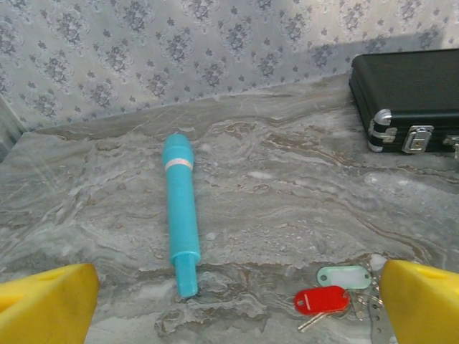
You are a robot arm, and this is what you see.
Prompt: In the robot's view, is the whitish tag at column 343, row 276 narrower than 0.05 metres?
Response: Yes.

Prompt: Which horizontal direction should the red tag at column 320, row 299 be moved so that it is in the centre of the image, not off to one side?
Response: Left.

